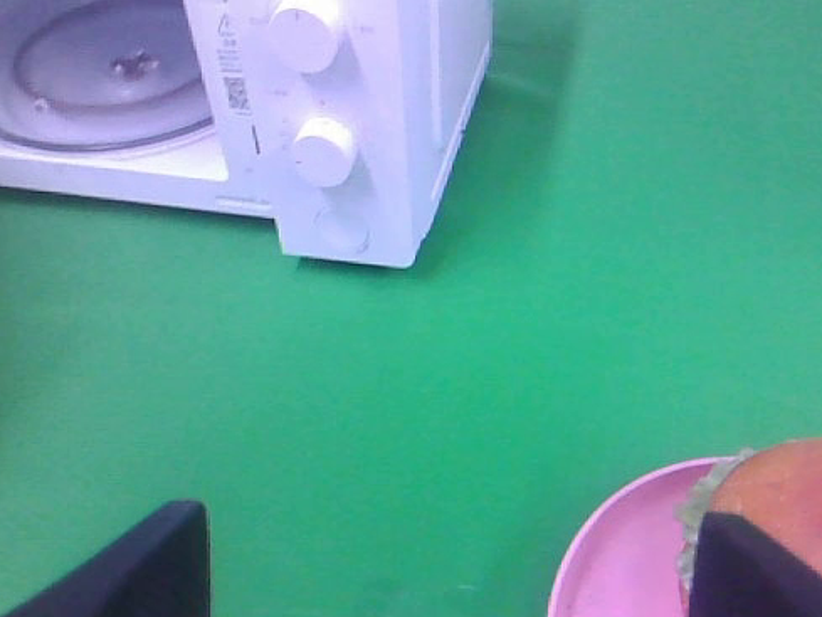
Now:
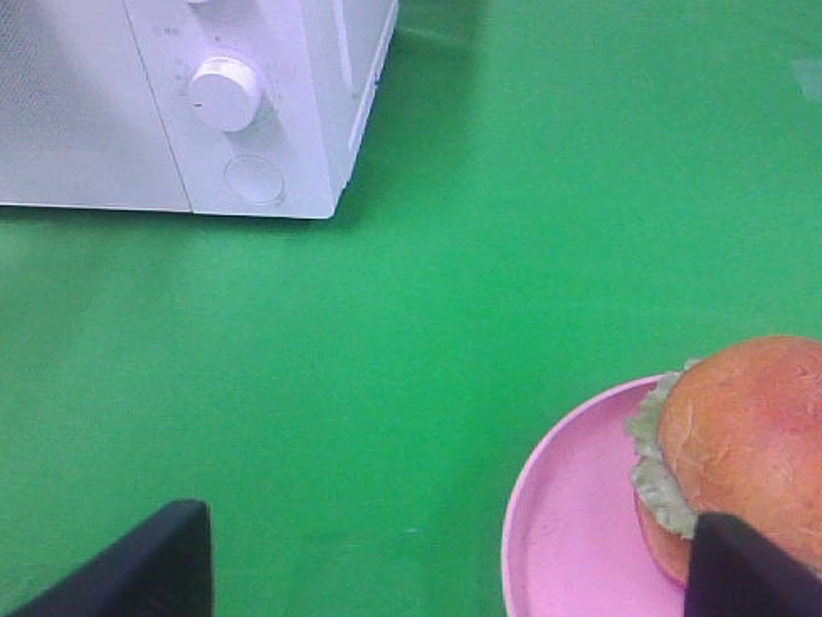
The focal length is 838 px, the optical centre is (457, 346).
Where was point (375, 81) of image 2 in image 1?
[461, 130]
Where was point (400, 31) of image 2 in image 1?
[490, 77]
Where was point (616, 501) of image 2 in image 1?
[660, 578]
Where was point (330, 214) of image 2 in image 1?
[408, 264]
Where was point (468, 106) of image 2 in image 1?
[549, 159]
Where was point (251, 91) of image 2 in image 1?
[348, 152]
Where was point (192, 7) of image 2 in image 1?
[302, 75]
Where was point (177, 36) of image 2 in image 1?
[286, 97]
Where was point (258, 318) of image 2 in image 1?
[334, 359]
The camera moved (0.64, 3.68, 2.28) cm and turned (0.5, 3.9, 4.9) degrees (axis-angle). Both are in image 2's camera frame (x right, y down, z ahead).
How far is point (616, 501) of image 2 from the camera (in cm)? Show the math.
Match in image 1: (660, 578)
Lens distortion: small
Without the rotation = (660, 578) rotated by (-0.5, -3.9, -4.9) degrees = (620, 567)
Shift in y = 567 - 501 = 66 px
Pixels from centre = 567 - 346 = 221 px
Depth = (focal length * move down - pixels from centre * move ahead) / shift = (838 * 3.68 - 221 * 2.28) / 66 = (3083.84 - 503.88) / 66 = 2579.96 / 66 = 39.1 cm
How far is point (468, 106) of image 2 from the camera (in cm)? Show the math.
Match in image 1: (549, 159)
Lens distortion: small
Without the rotation = (549, 159) rotated by (-0.5, -3.9, -4.9) degrees = (476, 163)
Shift in y = 163 - 106 = 57 px
Pixels from centre = 163 - 346 = -183 px
Depth = (focal length * move down - pixels from centre * move ahead) / shift = (838 * 3.68 - (-183) * 2.28) / 57 = (3083.84 - (-417.24)) / 57 = 3501.08 / 57 = 61.4 cm
